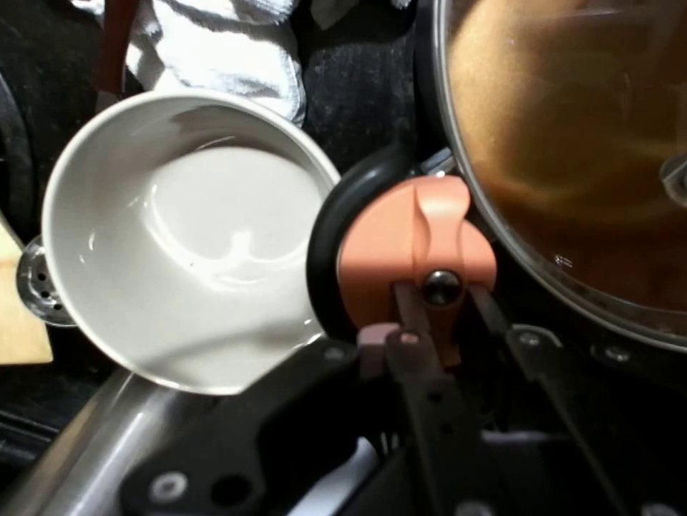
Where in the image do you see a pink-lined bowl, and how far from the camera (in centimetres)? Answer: can't see any pink-lined bowl
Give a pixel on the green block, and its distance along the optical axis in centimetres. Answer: no green block in this image
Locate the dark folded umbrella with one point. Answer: no dark folded umbrella visible
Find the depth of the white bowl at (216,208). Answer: about 32.0 cm
